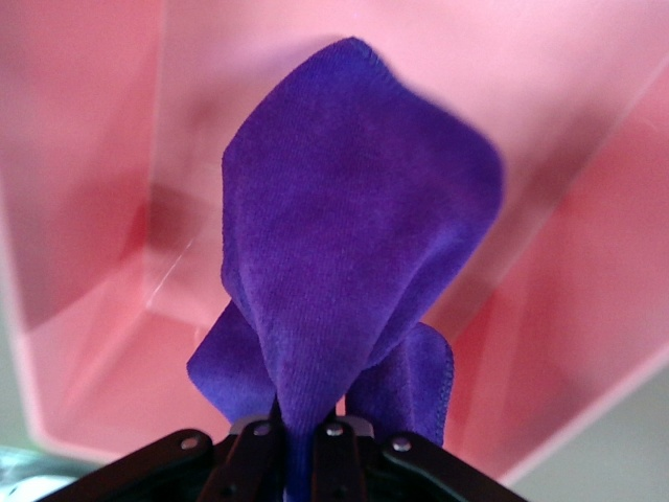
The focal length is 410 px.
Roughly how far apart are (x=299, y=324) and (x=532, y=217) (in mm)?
163

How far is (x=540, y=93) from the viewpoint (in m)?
0.189

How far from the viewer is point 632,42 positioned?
0.176 m

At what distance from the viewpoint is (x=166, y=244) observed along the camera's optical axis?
0.253 m

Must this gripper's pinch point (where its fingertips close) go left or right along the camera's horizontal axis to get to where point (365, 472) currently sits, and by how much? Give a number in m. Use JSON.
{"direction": "right", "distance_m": 0.018}

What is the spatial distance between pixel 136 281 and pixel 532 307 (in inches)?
9.47

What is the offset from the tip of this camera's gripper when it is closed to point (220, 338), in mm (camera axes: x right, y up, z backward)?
(-42, 21, -18)

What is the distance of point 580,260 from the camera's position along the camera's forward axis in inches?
7.70

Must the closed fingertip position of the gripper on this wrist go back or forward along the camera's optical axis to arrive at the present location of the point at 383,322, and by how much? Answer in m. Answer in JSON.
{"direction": "back", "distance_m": 0.027}

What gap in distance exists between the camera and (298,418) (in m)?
0.120

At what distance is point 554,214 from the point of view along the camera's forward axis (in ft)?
0.729

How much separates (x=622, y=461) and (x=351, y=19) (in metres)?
0.409

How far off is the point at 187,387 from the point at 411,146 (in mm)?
203

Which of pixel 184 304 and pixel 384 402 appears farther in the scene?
pixel 184 304

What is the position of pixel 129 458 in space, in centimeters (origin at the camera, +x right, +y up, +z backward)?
(-5.4, -5.3, -10.4)

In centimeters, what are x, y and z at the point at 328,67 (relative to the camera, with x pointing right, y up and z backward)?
(-0.4, 8.0, -17.4)

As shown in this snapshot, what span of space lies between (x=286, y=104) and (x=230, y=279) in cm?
7.4

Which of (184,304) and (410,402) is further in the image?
(184,304)

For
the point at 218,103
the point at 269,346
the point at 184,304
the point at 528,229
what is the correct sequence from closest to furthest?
the point at 269,346
the point at 218,103
the point at 528,229
the point at 184,304

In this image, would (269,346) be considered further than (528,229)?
No

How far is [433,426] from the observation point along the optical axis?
163 millimetres

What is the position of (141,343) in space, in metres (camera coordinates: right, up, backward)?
(-0.132, -0.061, -0.271)

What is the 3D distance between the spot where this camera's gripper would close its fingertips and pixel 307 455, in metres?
0.048

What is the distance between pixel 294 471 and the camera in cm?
11.5

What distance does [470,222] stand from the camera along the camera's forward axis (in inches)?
6.42

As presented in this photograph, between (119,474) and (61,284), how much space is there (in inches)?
4.57

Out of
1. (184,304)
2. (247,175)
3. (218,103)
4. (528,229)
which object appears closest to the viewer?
(247,175)
